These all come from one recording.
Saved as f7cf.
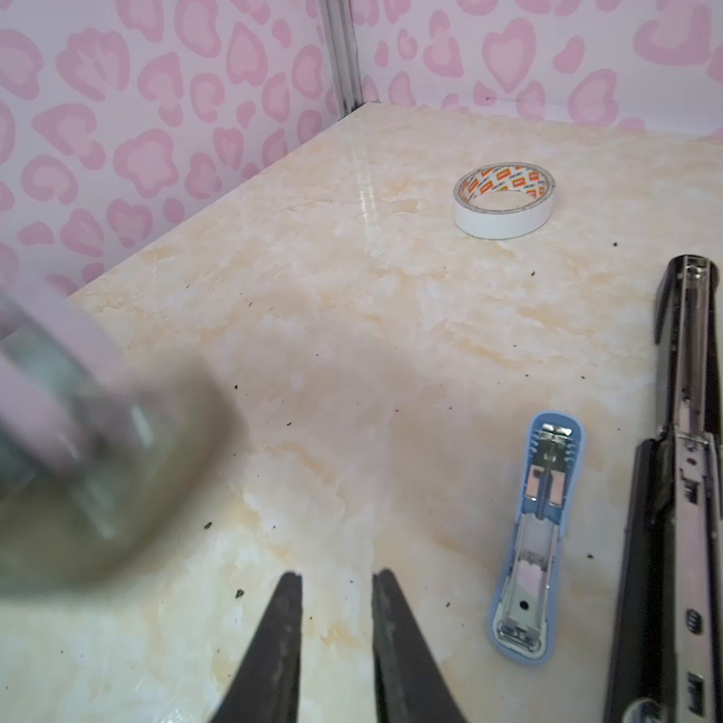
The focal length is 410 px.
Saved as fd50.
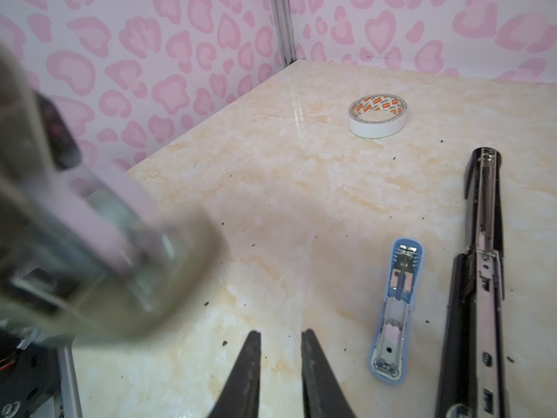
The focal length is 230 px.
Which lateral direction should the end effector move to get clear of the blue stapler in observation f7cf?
left
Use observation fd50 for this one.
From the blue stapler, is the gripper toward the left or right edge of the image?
left
